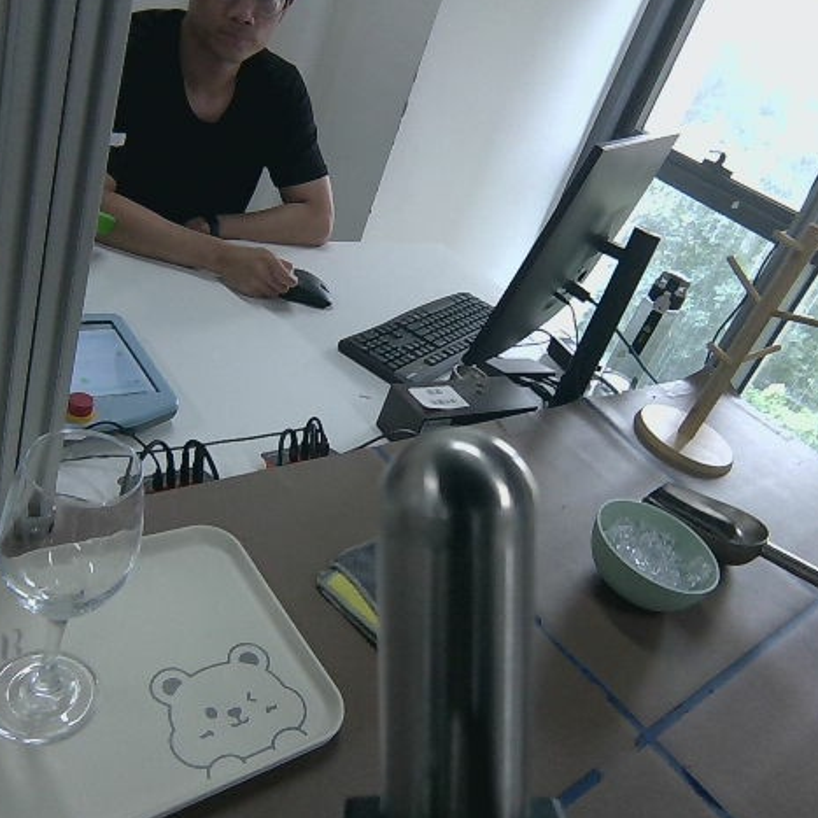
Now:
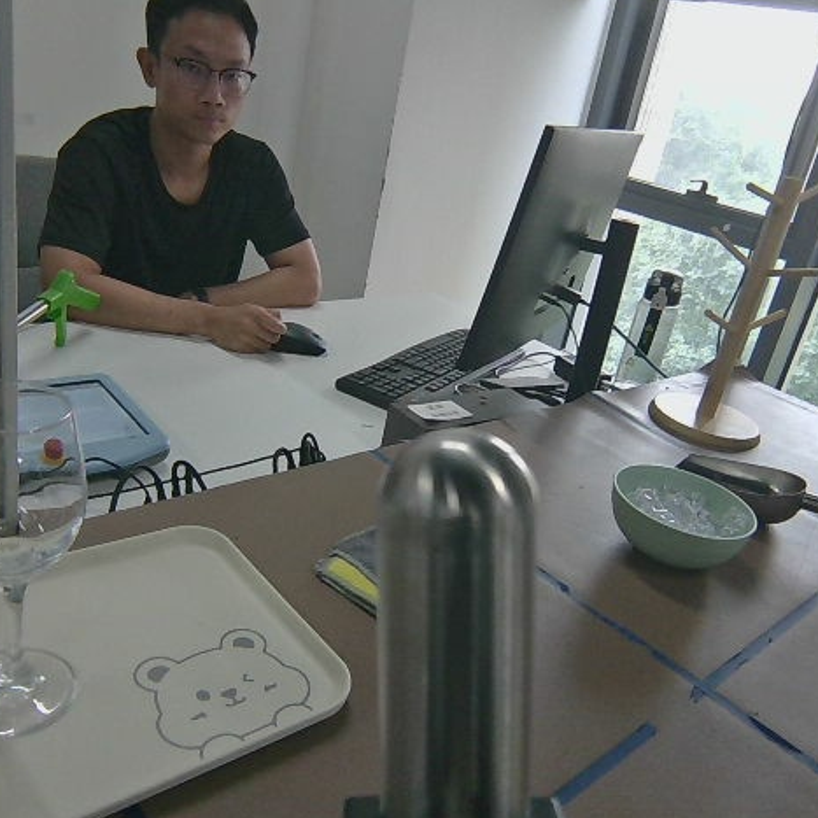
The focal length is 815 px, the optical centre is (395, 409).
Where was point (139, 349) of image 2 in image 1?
[147, 282]
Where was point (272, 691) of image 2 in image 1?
[272, 712]
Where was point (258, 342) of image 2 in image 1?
[267, 289]
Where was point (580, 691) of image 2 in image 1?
[541, 732]
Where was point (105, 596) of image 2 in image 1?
[124, 596]
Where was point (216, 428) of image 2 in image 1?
[219, 384]
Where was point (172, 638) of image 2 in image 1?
[184, 648]
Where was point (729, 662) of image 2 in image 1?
[673, 712]
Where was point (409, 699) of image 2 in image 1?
on the gripper
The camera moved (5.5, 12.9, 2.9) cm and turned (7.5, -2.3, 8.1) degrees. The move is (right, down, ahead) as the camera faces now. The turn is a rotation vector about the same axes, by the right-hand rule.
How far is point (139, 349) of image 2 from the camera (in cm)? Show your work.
In image 1: (147, 282)
Lens distortion: small
With the camera's turn undone = (147, 282) rotated by (-7.5, 2.3, -8.1) degrees = (177, 423)
Shift in y = 423 - 349 = 74 px
Pixels from centre = 423 - 409 = 14 px
Depth = (focal length * move down - pixels from centre * move ahead) / shift = (815 * 12.9 - 14 * 2.9) / 74 = (10513.5 - 40.6) / 74 = 10472.9 / 74 = 141.5 cm
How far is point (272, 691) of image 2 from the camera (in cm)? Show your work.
In image 1: (272, 712)
Lens distortion: small
With the camera's turn undone = (272, 712) rotated by (-7.5, 2.3, -8.1) degrees = (353, 852)
Shift in y = 852 - 691 = 161 px
Pixels from centre = 852 - 409 = 443 px
Depth = (focal length * move down - pixels from centre * move ahead) / shift = (815 * 12.9 - 443 * 2.9) / 161 = (10513.5 - 1284.7) / 161 = 9228.8 / 161 = 57.3 cm
